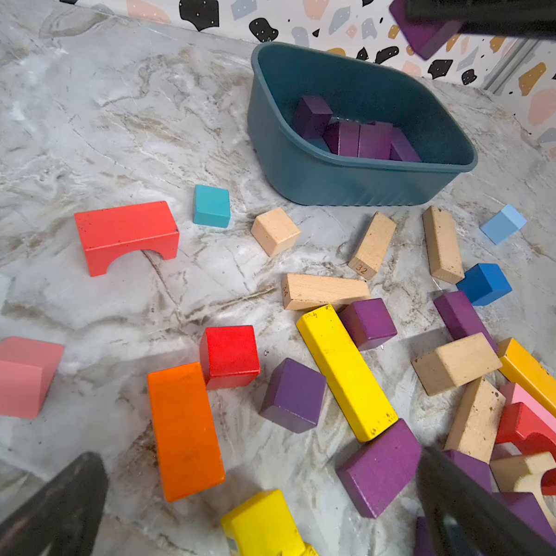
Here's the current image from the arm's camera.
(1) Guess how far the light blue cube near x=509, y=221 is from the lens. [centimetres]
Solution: 36.2 centimetres
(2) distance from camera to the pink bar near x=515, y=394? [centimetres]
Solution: 25.3 centimetres
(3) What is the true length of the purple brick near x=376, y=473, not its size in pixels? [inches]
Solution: 2.3 inches
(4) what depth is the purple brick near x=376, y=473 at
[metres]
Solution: 0.190 metres
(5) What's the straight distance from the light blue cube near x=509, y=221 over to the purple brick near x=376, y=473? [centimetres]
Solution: 32.8 centimetres
